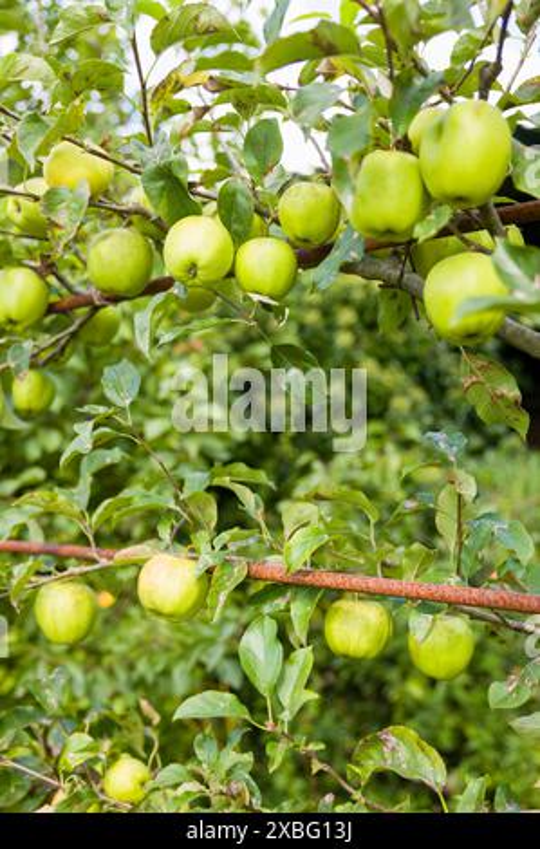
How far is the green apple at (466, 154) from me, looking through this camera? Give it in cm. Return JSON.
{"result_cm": 102.3}
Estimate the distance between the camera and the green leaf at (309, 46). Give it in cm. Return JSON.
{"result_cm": 106.1}
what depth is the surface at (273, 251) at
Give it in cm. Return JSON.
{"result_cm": 123.7}
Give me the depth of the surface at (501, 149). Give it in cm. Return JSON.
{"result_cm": 104.5}
